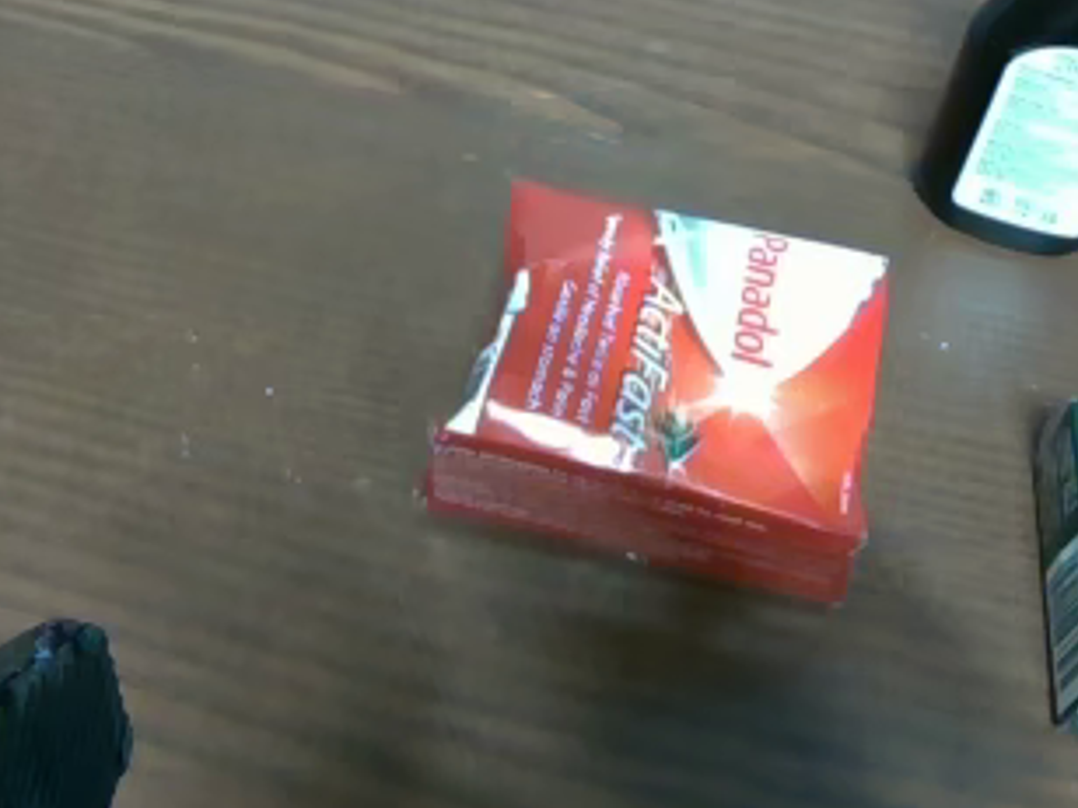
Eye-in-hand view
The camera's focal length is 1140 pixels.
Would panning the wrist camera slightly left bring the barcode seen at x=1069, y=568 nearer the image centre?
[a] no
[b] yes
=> [a]
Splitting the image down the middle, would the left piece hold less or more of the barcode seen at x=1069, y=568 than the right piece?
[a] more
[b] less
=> [b]
